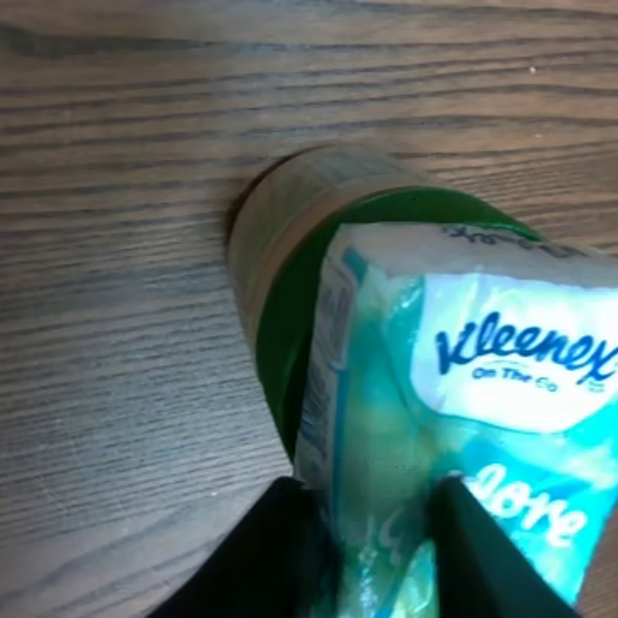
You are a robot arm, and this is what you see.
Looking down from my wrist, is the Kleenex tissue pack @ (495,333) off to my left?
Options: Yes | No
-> No
